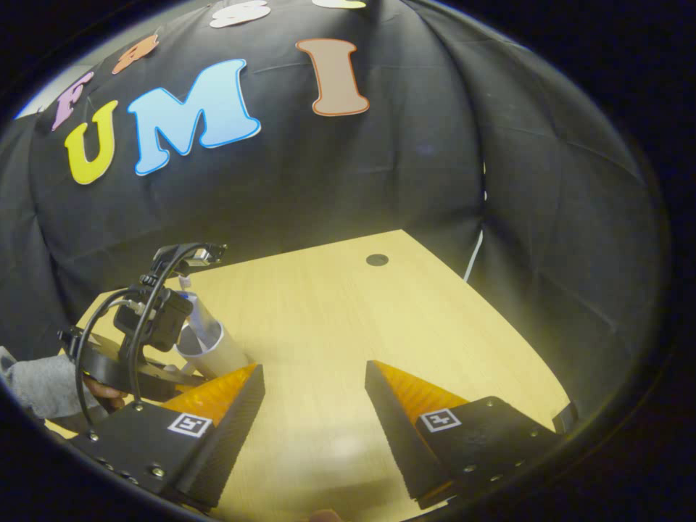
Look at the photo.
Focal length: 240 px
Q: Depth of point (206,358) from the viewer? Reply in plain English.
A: In camera coordinates, point (206,358) has a depth of 8.6 in.
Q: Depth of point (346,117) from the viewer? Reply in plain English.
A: In camera coordinates, point (346,117) has a depth of 18.8 in.
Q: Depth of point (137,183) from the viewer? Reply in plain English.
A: In camera coordinates, point (137,183) has a depth of 16.1 in.
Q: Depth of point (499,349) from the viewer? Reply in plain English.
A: In camera coordinates, point (499,349) has a depth of 11.2 in.
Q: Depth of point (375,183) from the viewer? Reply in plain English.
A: In camera coordinates, point (375,183) has a depth of 23.2 in.
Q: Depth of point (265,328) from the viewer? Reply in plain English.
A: In camera coordinates, point (265,328) has a depth of 15.1 in.
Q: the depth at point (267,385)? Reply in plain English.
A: From where the picture was taken, point (267,385) is about 10.7 in away.
